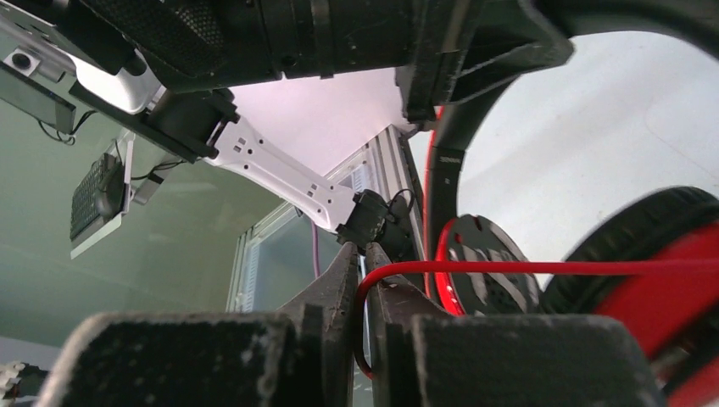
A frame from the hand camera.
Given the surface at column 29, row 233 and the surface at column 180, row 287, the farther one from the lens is the surface at column 180, row 287.
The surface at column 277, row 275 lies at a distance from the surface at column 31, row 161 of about 82.1 cm.
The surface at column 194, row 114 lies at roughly 39.7 cm from the camera.
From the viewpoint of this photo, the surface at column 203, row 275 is 146.2 cm away.
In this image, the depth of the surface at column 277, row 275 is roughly 84.8 cm.
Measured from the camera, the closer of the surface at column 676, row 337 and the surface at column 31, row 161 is the surface at column 676, row 337.
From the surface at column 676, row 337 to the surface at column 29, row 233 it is 163.3 cm.
